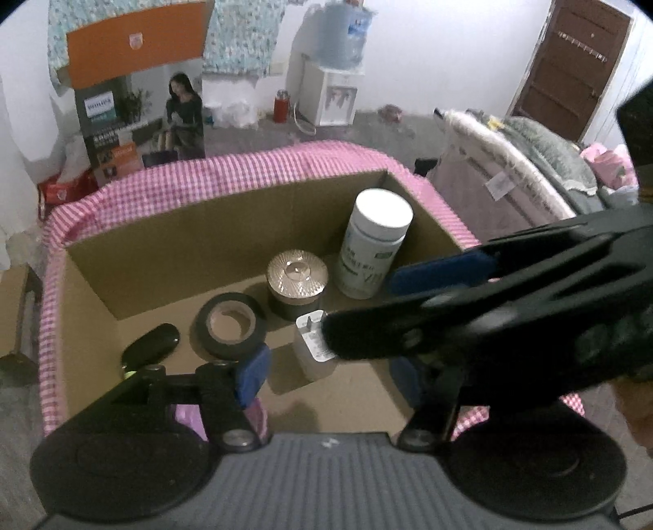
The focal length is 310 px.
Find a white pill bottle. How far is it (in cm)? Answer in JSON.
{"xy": [377, 243], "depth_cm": 26.7}
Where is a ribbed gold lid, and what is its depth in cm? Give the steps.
Location: (296, 285)
Edge pixels: (266, 277), (327, 277)
Apparent size = 327 - 266 = 61 px
Actual size ≈ 5.7 cm
Distance from the camera = focal length * actual size / apparent size = 310 * 5.7 / 61 = 29.0 cm
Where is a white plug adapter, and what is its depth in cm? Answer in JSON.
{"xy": [312, 347], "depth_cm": 23.8}
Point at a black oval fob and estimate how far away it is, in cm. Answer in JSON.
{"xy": [151, 347], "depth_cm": 24.4}
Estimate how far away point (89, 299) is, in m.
0.20
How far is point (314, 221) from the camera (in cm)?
31.1
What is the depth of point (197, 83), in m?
0.82
